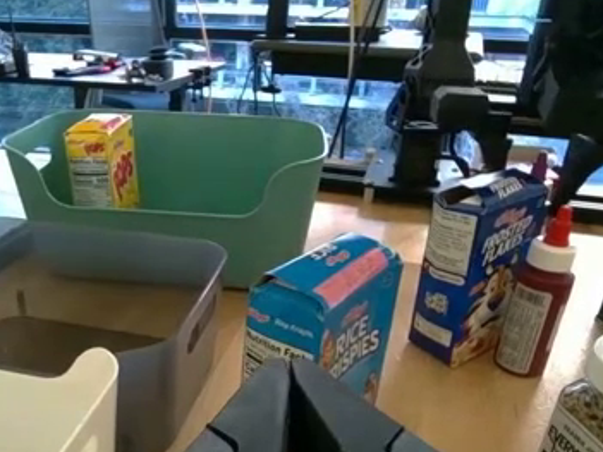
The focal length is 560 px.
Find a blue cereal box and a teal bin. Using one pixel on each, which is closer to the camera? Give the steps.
Blue cereal box: pixel (488, 212), depth ≈ 34.6 cm
Teal bin: pixel (229, 165), depth ≈ 59.2 cm
Depths: 34.6 < 59.2
Closer to the camera: blue cereal box
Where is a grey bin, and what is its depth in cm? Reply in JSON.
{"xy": [23, 291], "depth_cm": 44.0}
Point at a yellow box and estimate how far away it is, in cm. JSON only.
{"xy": [98, 136], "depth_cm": 48.2}
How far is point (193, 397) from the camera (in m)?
0.350
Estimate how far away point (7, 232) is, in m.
0.416
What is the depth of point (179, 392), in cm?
31.4
